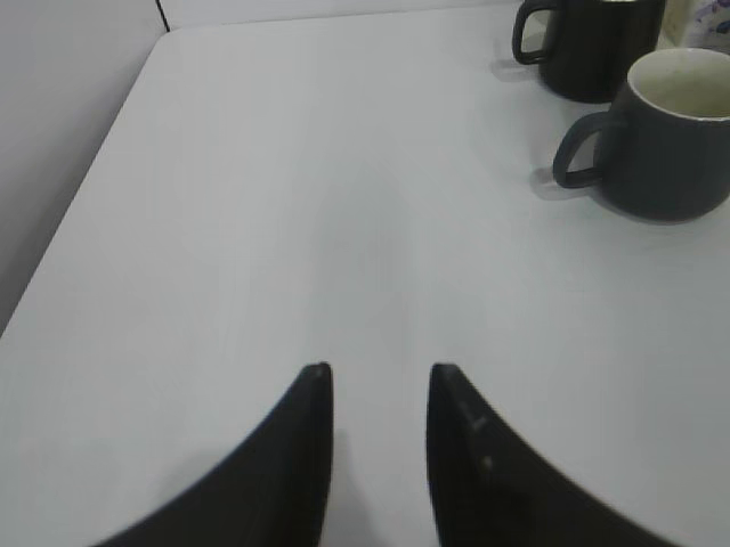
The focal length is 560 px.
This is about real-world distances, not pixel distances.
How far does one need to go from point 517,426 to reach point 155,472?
19.0 cm

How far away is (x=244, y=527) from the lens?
0.064 metres

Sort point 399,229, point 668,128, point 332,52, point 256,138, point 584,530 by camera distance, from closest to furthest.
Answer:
1. point 584,530
2. point 668,128
3. point 399,229
4. point 256,138
5. point 332,52

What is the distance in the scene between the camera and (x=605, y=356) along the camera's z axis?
316 millimetres

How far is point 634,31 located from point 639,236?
17.0cm

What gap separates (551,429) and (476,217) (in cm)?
15.7

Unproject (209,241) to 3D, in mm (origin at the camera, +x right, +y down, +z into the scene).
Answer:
(-112, -10, 404)

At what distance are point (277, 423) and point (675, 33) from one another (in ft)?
1.872

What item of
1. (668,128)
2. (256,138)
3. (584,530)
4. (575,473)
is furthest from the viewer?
(256,138)

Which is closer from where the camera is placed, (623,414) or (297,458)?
(297,458)

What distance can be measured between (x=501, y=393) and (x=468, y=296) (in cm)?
6.7

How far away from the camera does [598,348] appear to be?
319mm

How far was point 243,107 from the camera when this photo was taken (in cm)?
51.3

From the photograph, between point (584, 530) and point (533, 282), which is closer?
point (584, 530)

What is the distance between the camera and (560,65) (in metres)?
0.466

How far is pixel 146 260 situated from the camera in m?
0.396

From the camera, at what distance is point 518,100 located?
48.2cm

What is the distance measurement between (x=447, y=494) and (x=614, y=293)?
0.283 meters

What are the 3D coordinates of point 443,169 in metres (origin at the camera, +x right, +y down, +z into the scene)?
(0.060, -0.066, 0.433)

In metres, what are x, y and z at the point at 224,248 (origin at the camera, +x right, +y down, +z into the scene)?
(-0.100, -0.004, 0.397)

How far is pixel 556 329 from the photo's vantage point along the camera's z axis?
0.329m

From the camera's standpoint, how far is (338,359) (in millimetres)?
329

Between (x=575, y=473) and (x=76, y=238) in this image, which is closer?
(x=575, y=473)
